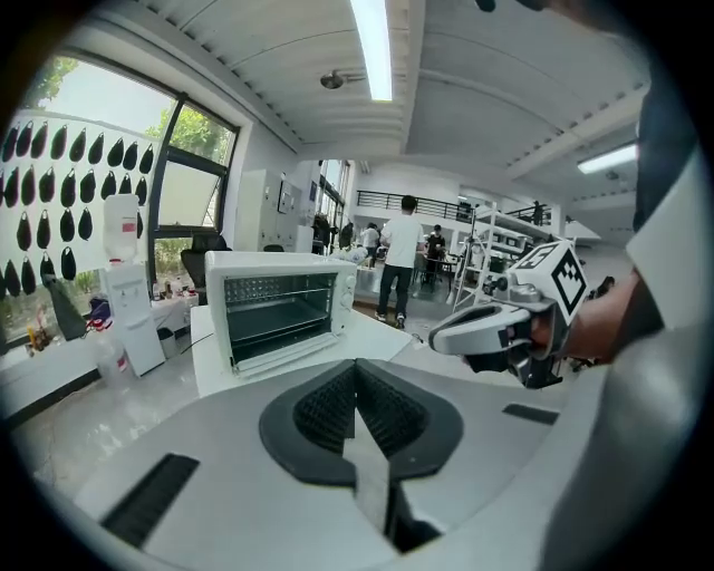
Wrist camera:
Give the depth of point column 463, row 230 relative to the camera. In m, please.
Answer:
I'd say 5.039 m.
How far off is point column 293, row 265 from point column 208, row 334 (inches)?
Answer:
It's about 16.2 in.
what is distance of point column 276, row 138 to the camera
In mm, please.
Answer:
Close to 2048 mm.
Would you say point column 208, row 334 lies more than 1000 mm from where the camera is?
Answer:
No
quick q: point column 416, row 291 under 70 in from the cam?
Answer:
No
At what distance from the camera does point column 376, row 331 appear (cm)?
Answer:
The depth is 68.0 cm.
